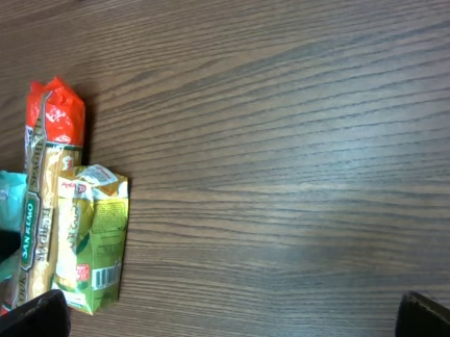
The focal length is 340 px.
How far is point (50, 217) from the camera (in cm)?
31.6
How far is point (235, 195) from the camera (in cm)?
30.6
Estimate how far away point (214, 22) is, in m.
0.313
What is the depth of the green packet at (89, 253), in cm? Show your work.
True size ~ 13.6 cm
Endpoints: (86, 312), (94, 166)
Size in pixels = sqrt((94 - 86)**2 + (312 - 166)**2) = 146 px
Distance from the camera = focal length * true size / size in pixels = 340 * 13.6 / 146 = 31.7 cm
